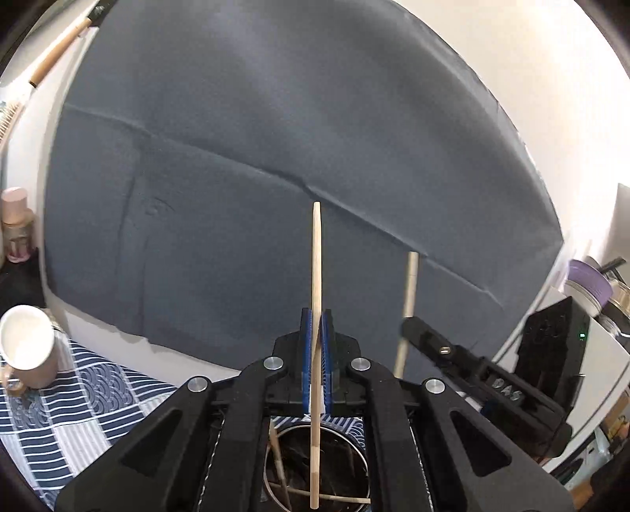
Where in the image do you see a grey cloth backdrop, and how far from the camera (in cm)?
[276,158], 23.8 cm

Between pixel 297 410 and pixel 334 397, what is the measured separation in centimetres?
1.3

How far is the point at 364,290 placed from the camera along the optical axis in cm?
33.4

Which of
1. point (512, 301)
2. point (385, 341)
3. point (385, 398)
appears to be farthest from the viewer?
point (512, 301)

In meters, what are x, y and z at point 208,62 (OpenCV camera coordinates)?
(-0.113, -0.207, 0.177)

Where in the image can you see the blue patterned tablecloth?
(79,406)

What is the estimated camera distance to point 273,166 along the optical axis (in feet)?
0.792

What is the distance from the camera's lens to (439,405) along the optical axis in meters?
0.053

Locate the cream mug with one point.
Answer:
(28,347)

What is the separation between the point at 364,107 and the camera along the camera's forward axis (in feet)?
0.762

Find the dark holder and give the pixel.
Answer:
(338, 466)

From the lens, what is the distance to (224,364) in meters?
0.350

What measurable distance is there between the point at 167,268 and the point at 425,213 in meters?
0.347

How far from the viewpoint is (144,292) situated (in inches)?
10.63

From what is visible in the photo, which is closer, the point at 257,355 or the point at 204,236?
the point at 204,236

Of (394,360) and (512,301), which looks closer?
(394,360)

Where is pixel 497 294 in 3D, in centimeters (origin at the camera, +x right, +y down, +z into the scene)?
(41.7, 8.5, 43.1)

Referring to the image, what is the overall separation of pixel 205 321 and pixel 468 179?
43.4 cm

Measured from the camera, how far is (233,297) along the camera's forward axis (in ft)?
0.980

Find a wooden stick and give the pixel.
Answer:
(316, 299)

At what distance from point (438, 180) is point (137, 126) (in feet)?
1.251

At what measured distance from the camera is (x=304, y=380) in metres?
0.073
